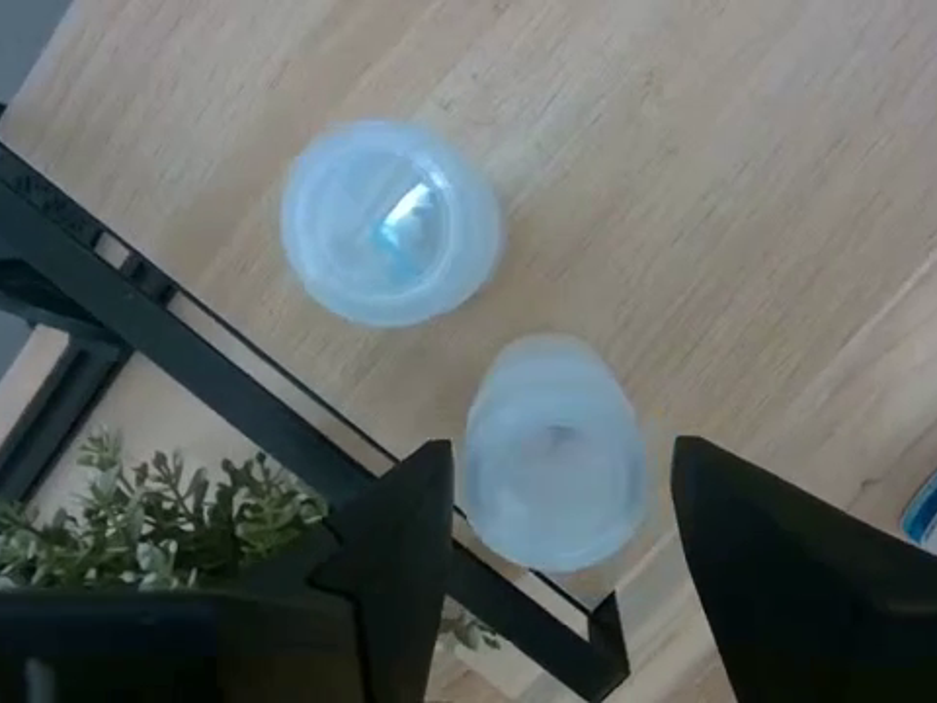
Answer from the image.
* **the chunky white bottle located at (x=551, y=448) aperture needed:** 0.028m
